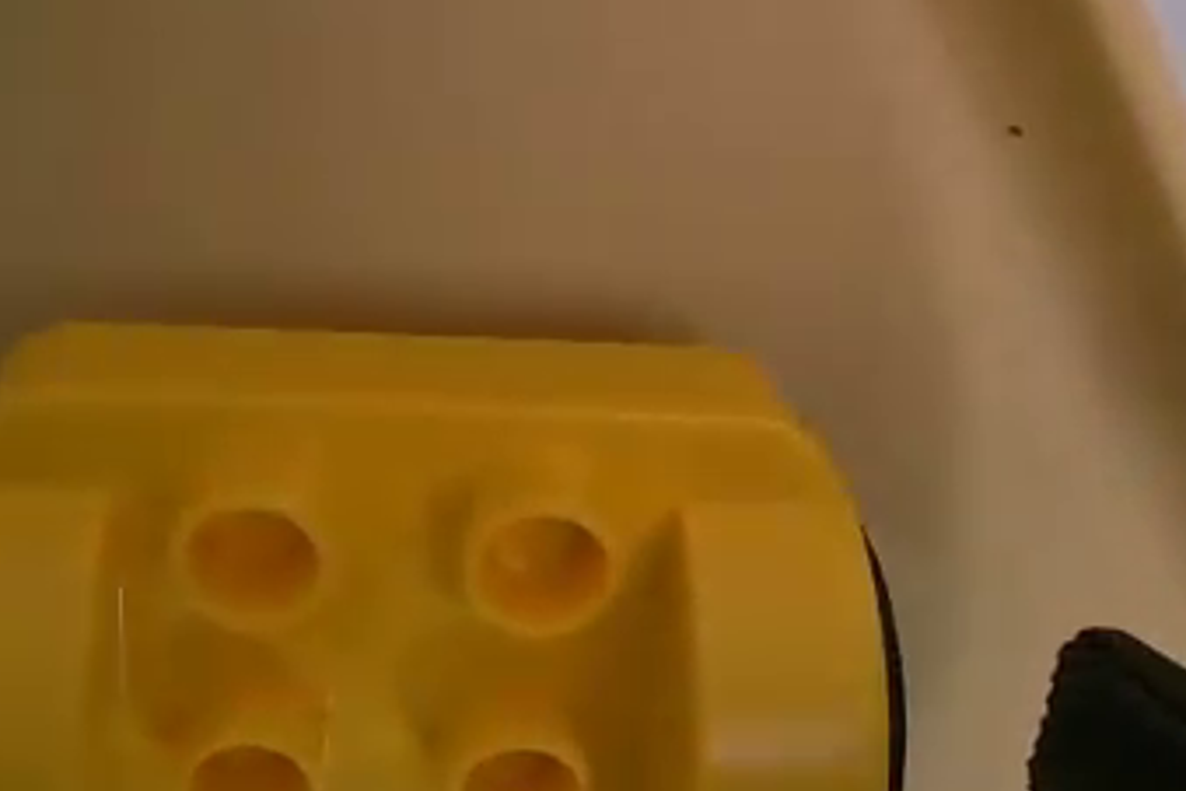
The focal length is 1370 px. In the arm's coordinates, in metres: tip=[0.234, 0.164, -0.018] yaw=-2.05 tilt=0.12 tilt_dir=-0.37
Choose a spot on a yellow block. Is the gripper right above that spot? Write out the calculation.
Yellow block: at (390, 680)
Spot straight below the gripper: (477, 715)
Offset right in the image ≈ -0.006 m
Offset up in the image ≈ 0.011 m
Image right, in the arm's axes = (cos(yaw), sin(yaw)) = (cos(-2.05), sin(-2.05)) = (-0.461, -0.887)
Image up, in the arm's axes = (-sin(yaw), cos(yaw)) = (0.887, -0.461)
Move = offset right · image right + offset up · image up = -0.006 · (-0.461, -0.887) + 0.011 · (0.887, -0.461) = (0.013, 0.000) m
Target = tip + move = (0.234, 0.164) + (0.013, 0.000) = (0.247, 0.164) m
Length of the move = √(0.013² + 0.000²) = 0.013 m
Lined up (within 0.02 m)? 0.013 < 0.02, so yes
